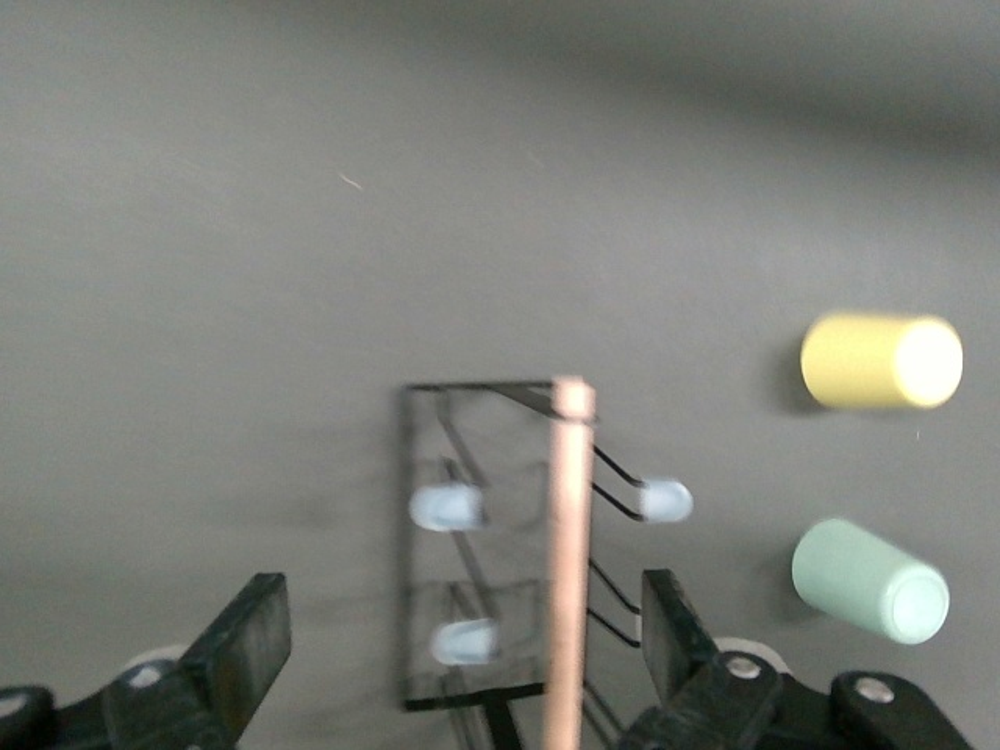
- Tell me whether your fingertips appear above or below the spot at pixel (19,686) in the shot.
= above
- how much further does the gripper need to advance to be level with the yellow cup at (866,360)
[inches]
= 10.5
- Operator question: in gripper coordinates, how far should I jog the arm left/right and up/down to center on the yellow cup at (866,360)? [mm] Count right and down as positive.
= +266, -54
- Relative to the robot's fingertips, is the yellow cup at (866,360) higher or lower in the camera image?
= higher
